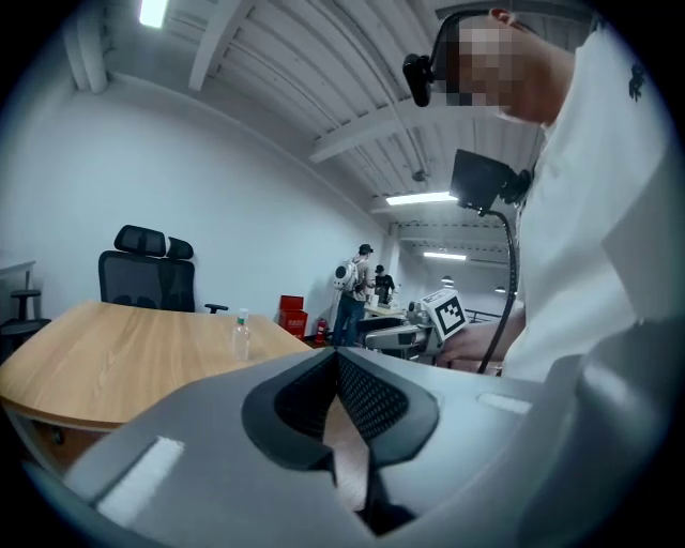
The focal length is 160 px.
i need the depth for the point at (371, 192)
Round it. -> 2.4 meters.
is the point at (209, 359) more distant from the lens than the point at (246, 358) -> Nope.
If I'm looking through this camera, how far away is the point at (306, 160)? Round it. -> 1.6 meters.
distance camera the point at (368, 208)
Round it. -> 2.5 meters.
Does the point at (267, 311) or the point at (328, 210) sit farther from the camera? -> The point at (328, 210).
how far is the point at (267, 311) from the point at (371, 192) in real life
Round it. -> 2.2 meters.
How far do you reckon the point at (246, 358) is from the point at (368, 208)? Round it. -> 2.5 meters.
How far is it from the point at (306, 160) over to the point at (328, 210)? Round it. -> 0.7 meters.
